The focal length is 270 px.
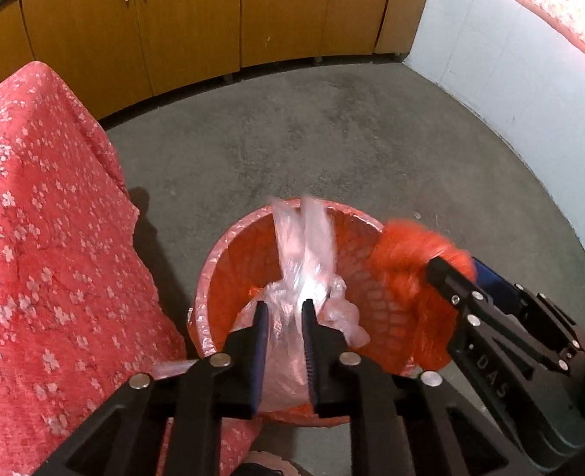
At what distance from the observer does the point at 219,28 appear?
74.0cm

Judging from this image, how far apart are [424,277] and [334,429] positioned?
46.0cm

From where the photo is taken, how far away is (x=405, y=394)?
0.217 ft

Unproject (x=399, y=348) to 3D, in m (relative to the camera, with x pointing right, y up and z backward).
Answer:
(0.137, -0.139, -0.297)

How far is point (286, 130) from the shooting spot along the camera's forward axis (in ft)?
2.808

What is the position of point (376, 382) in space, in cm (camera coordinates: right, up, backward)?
(2.4, -4.1, -6.5)

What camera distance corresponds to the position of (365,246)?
1.227 ft

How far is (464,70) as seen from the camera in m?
1.067

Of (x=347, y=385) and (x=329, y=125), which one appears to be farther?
(x=329, y=125)

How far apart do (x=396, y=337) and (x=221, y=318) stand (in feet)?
0.765

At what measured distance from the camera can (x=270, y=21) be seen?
32.00 inches

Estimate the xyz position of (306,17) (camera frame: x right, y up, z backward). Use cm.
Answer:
(6.9, 95.8, -86.0)

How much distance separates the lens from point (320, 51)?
41.90 inches

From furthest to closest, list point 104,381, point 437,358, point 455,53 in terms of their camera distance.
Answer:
point 455,53 > point 437,358 > point 104,381

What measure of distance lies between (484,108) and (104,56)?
182.7 centimetres

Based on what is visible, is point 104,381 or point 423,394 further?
point 104,381

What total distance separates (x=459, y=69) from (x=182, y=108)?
1.507 meters

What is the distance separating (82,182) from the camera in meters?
0.264

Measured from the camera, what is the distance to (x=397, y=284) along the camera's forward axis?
173 mm

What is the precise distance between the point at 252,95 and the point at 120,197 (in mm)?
743

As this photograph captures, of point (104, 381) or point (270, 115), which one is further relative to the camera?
point (270, 115)

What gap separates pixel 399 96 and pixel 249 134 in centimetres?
80.3

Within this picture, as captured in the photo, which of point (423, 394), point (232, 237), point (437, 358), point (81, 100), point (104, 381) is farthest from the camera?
point (81, 100)
